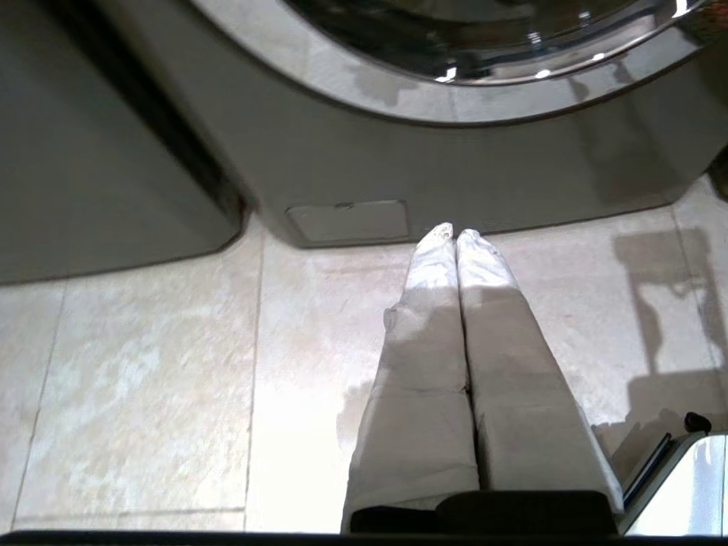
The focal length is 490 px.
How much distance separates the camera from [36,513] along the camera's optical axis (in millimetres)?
749

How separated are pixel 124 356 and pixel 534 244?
0.67 m

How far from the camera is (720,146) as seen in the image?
0.60 metres

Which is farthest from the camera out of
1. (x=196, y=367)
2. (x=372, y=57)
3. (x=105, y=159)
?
(x=196, y=367)

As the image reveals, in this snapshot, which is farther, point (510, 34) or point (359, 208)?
point (359, 208)

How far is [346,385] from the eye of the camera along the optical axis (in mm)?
741

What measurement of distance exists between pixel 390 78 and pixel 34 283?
2.404 feet

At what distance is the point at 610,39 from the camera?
1.364ft

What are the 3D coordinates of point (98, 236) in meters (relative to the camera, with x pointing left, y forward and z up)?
(0.371, 0.731, 0.051)

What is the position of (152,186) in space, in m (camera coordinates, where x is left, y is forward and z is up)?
(0.260, 0.639, 0.106)

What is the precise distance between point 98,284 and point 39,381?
0.560 ft

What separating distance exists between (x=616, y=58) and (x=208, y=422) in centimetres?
69.5

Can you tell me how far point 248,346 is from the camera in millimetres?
780

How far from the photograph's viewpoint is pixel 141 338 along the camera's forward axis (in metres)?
0.81

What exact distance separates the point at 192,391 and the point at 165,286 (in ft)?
0.59

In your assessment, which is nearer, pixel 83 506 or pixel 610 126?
pixel 610 126

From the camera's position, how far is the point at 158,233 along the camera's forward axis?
2.431 feet

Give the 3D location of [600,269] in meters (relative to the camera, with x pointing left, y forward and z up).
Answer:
(-0.371, 0.744, 0.005)

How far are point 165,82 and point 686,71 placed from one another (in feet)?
1.63

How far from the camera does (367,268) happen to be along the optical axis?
2.627ft

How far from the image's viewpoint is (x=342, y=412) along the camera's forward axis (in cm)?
72.7

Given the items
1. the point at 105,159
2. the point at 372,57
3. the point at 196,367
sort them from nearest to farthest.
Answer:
the point at 372,57 < the point at 105,159 < the point at 196,367
